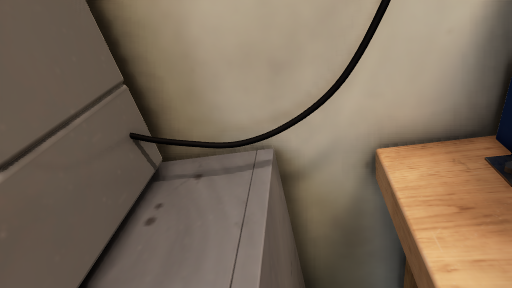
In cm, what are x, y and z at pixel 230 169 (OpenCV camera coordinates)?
(-3.3, 3.3, 36.0)

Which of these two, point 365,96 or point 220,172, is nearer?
point 365,96

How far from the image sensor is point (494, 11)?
0.27m

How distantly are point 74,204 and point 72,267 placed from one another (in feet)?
0.17

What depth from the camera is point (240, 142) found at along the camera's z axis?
315 mm

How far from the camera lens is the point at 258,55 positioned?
12.48 inches

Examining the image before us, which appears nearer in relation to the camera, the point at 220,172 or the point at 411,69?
the point at 411,69

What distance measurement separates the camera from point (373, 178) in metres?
0.39

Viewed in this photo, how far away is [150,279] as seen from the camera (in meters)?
0.24

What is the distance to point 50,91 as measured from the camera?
230mm

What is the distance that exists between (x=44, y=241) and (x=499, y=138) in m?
0.46

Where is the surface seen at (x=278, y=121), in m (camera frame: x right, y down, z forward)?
(0.029, -0.029, 0.360)

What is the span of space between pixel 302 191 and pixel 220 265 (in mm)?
208

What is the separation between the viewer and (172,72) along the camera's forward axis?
1.115 ft

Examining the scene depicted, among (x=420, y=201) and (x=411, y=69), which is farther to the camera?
(x=411, y=69)

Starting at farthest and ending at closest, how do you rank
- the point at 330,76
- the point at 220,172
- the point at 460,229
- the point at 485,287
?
the point at 220,172 > the point at 330,76 > the point at 460,229 > the point at 485,287

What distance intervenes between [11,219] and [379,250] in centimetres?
48.7

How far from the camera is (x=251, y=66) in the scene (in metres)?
0.33

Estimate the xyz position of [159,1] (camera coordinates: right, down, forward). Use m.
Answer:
(-0.103, -0.152, 0.298)

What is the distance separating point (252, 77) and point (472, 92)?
0.815ft

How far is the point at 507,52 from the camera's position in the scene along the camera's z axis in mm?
287

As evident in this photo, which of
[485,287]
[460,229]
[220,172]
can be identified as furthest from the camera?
[220,172]

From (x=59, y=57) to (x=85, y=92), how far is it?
36mm
